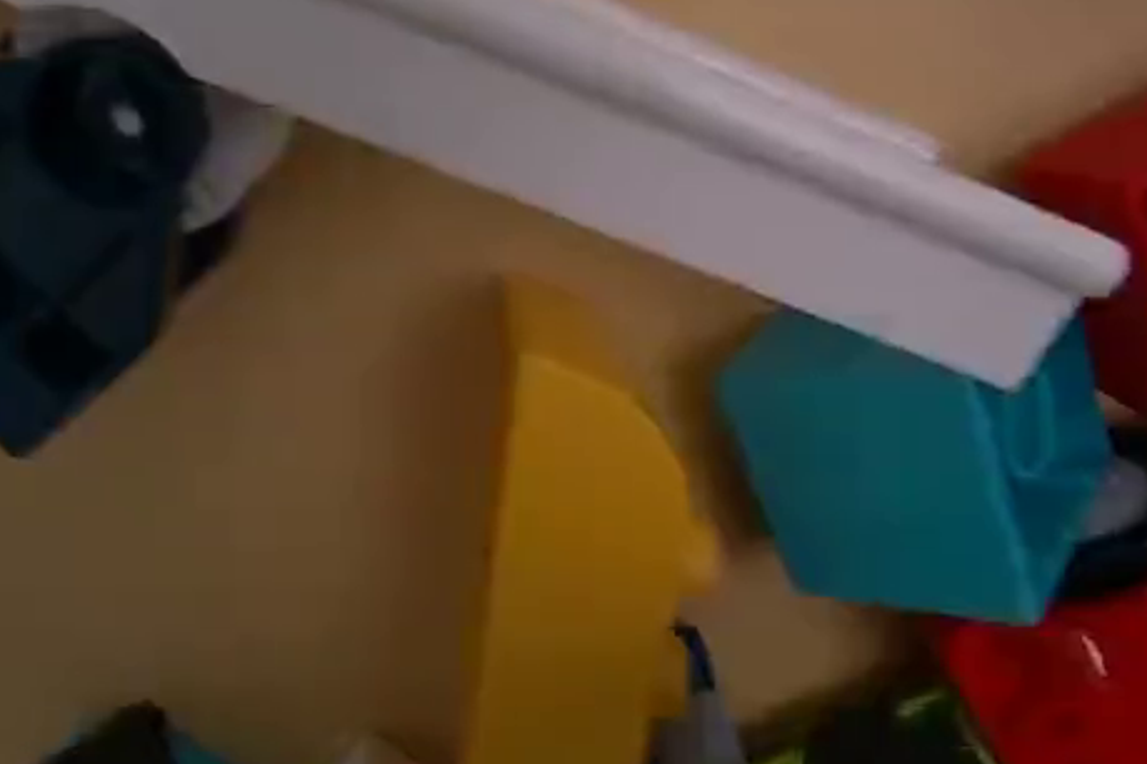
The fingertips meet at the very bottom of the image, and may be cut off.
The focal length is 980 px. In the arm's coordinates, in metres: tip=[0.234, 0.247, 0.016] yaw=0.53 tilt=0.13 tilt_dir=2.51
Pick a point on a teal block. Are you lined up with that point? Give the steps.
Teal block: pixel (888, 458)
Going straight down, the gripper lands at: (506, 683)
Gap right in the image ≈ 0.041 m
Gap up in the image ≈ 0.024 m
Image right, in the arm's axes = (cos(yaw), sin(yaw)) = (cos(0.53), sin(0.53)) = (0.863, 0.506)
Image up, in the arm's axes = (-sin(yaw), cos(yaw)) = (-0.506, 0.863)
Move = gap right * image right + gap up * image up = 0.041 * (0.863, 0.506) + 0.024 * (-0.506, 0.863) = (0.023, 0.041) m
Goal = tip + move = (0.234, 0.247) + (0.023, 0.041) = (0.257, 0.288) m
Length of the move = sqrt(0.023^2 + 0.041^2) = 0.047 m
Lined up (within 0.02 m)? 0.047 >= 0.02, so no
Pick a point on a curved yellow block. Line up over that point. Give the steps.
Curved yellow block: pixel (573, 597)
Going straight down, the gripper lands at: (506, 683)
Gap right in the image ≈ 0.007 m
Gap up in the image ≈ 0.011 m
Image right, in the arm's axes = (cos(yaw), sin(yaw)) = (cos(0.53), sin(0.53)) = (0.863, 0.506)
Image up, in the arm's axes = (-sin(yaw), cos(yaw)) = (-0.506, 0.863)
Move = gap right * image right + gap up * image up = 0.007 * (0.863, 0.506) + 0.011 * (-0.506, 0.863) = (0.000, 0.013) m
Goal = tip + move = (0.234, 0.247) + (0.000, 0.013) = (0.234, 0.260) m
Length of the move = sqrt(0.000^2 + 0.013^2) = 0.013 m
Lined up to begin with (within 0.02 m)? 0.013 < 0.02, so yes
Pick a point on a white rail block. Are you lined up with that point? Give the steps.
White rail block: pixel (476, 68)
Going straight down, the gripper lands at: (506, 683)
Gap right in the image ≈ -0.001 m
Gap up in the image ≈ 0.063 m
Image right, in the arm's axes = (cos(yaw), sin(yaw)) = (cos(0.53), sin(0.53)) = (0.863, 0.506)
Image up, in the arm's axes = (-sin(yaw), cos(yaw)) = (-0.506, 0.863)
Move = gap right * image right + gap up * image up = -0.001 * (0.863, 0.506) + 0.063 * (-0.506, 0.863) = (-0.033, 0.054) m
Goal = tip + move = (0.234, 0.247) + (-0.033, 0.054) = (0.201, 0.301) m
Length of the move = sqrt((-0.033)^2 + 0.054^2) = 0.063 m
Lined up (within 0.02 m)? 0.063 >= 0.02, so no
